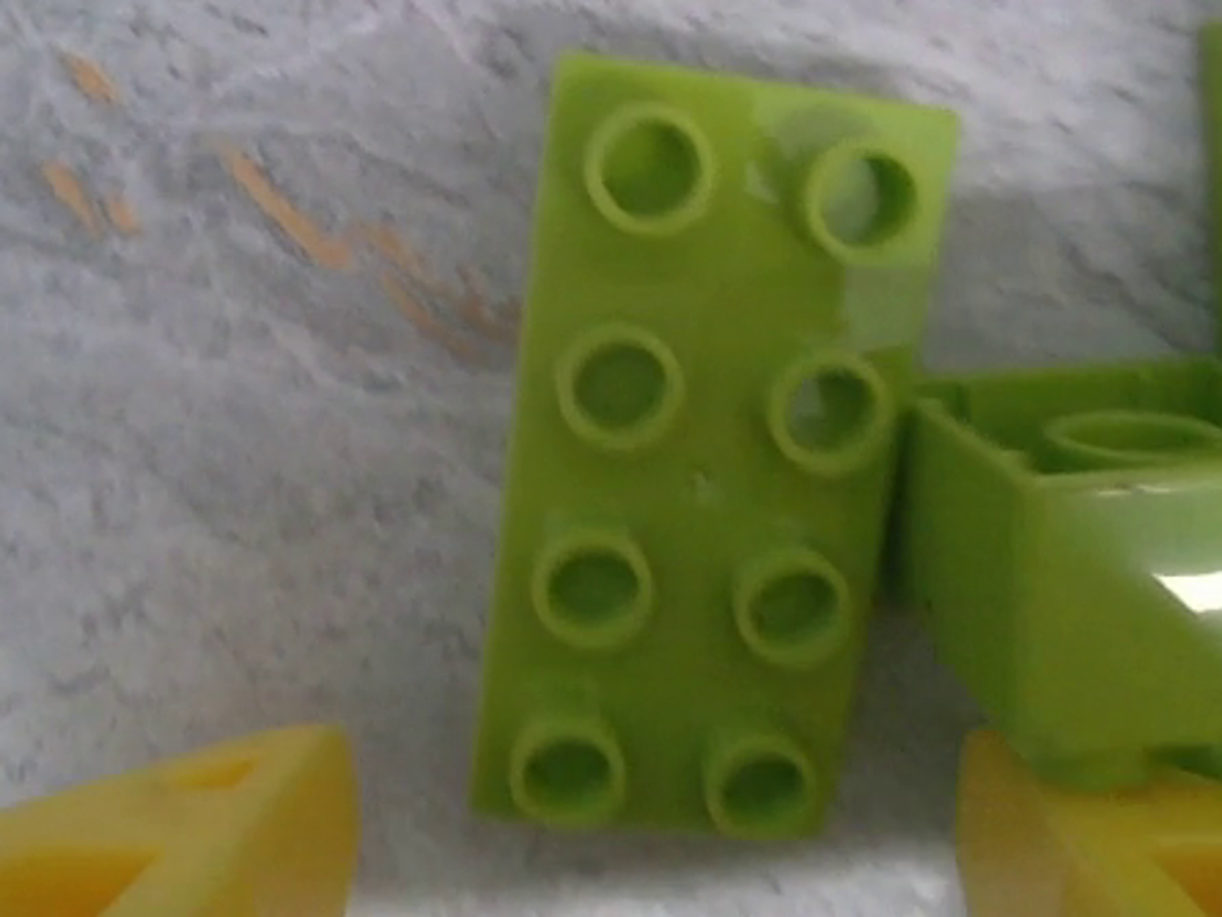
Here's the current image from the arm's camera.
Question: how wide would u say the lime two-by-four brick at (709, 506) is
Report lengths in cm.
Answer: 3.0

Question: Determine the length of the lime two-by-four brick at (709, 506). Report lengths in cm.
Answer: 6.1

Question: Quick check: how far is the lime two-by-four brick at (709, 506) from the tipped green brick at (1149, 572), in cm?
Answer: 3.2

